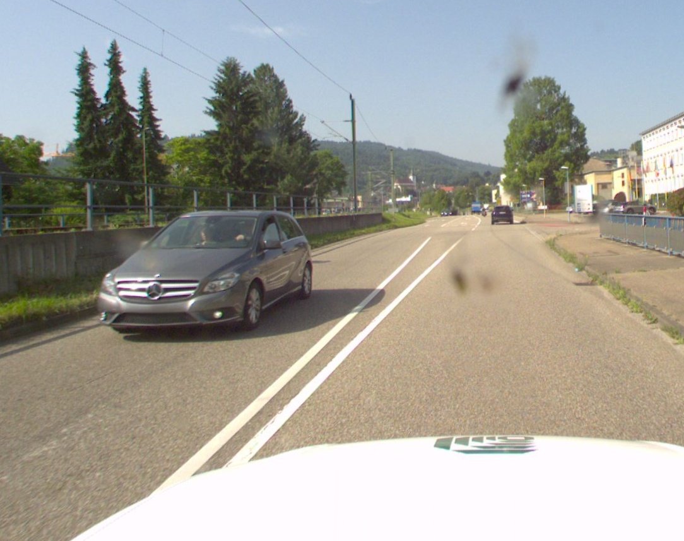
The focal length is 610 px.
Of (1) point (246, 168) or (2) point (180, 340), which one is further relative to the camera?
(1) point (246, 168)

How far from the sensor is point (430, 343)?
716 cm

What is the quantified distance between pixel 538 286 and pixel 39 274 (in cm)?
871

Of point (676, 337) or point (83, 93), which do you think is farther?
point (83, 93)

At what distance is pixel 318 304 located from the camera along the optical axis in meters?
10.7

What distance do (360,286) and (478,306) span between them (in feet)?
11.9

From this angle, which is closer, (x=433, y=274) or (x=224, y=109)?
(x=433, y=274)

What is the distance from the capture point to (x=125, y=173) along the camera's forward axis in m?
51.3

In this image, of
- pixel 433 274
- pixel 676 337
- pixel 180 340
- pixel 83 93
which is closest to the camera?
pixel 676 337

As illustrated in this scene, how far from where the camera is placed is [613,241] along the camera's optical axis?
67.7ft

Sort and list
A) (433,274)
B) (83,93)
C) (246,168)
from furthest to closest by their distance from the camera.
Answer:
(246,168) > (83,93) > (433,274)

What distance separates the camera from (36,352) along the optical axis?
26.2 ft

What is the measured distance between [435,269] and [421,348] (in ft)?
28.3

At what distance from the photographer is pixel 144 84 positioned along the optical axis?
51.0 meters

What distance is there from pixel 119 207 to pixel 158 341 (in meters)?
45.9

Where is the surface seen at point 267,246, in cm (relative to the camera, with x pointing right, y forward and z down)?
(-99, 954, -38)

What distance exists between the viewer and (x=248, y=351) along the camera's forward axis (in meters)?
7.29

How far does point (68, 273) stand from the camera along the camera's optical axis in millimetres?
12326

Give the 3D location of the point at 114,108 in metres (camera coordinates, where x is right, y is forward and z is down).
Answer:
(-16.77, 51.16, -12.54)

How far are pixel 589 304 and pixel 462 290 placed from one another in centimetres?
277

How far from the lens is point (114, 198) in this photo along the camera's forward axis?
5128cm

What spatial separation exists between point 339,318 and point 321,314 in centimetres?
47

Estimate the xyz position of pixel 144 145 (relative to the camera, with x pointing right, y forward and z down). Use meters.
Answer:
(-14.48, 50.97, -9.71)
